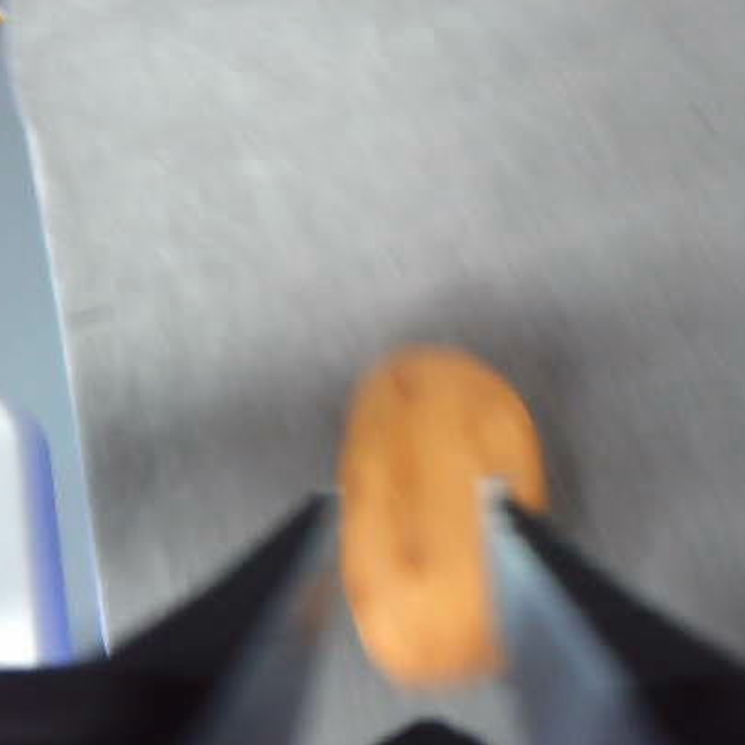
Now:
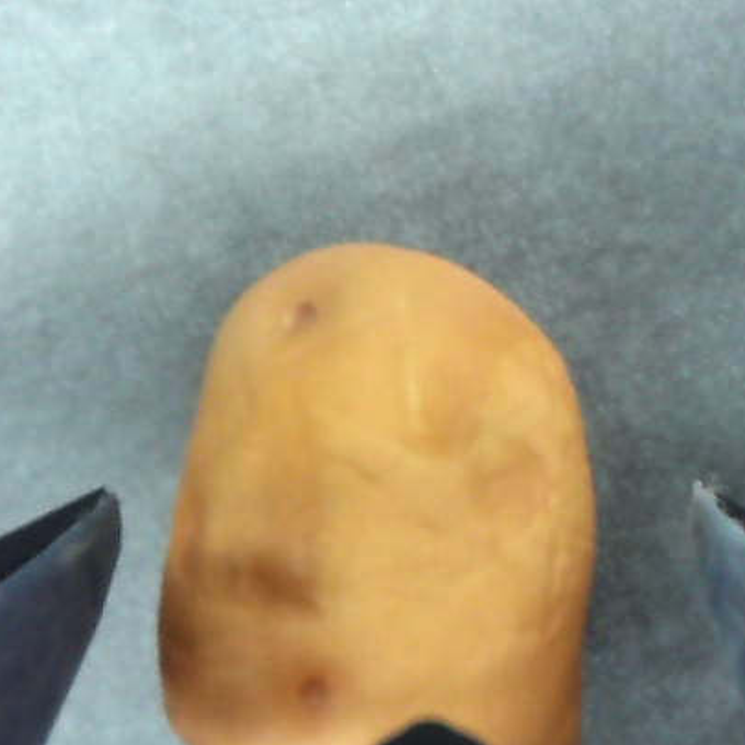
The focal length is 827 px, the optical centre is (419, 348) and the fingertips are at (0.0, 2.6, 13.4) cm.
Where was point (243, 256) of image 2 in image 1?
[355, 357]
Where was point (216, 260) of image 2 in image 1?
[338, 359]
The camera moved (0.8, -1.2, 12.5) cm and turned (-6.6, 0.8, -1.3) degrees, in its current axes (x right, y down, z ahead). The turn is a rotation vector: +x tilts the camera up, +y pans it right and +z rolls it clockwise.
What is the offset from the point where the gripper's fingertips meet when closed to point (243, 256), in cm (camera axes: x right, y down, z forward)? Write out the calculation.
Same point in image 1: (355, 357)
Lens distortion: small
Corrected for the turn = (355, 357) rotated by (6.6, -0.8, 1.3) degrees = (344, 260)
Shift in x = 344 - 243 = 101 px
Pixels from centre = 344 - 419 = -75 px
Depth = (focal length * move right - pixels from centre * move ahead) / shift = (827 * 0.8 - (-75) * 12.5) / 101 = (661.6 - (-937.5)) / 101 = 1599.1 / 101 = 15.8 cm
Right of the camera = (x - centre x) * depth / focal length = (243 - 419) * 15.8 / 827 = -3.4 cm
Down from the camera = (y - centre y) * depth / focal length = (256 - 348) * 15.8 / 827 = -1.8 cm
Offset = (right, down, depth) - fingertips = (-3.4, -1.8, 15.8) - (0.0, 2.6, 13.4) = (-3.4, -4.4, 2.4) cm
Between the fingers? no
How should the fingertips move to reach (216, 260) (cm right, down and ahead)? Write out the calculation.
Same point in image 1: (338, 359)
Lens distortion: small
Corrected for the turn = (338, 359) rotated by (6.6, -0.8, 1.3) degrees = (327, 261)
Shift in x = 327 - 216 = 111 px
Pixels from centre = 327 - 419 = -92 px
Depth = (focal length * move right - pixels from centre * move ahead) / shift = (827 * 0.8 - (-92) * 12.5) / 111 = (661.6 - (-1150)) / 111 = 1811.6 / 111 = 16.3 cm
Right of the camera = (x - centre x) * depth / focal length = (216 - 419) * 16.3 / 827 = -4.0 cm
Down from the camera = (y - centre y) * depth / focal length = (260 - 348) * 16.3 / 827 = -1.7 cm
Offset = (right, down, depth) - fingertips = (-4.0, -1.7, 16.3) - (0.0, 2.6, 13.4) = (-4.0, -4.3, 2.9) cm
Between the fingers? no
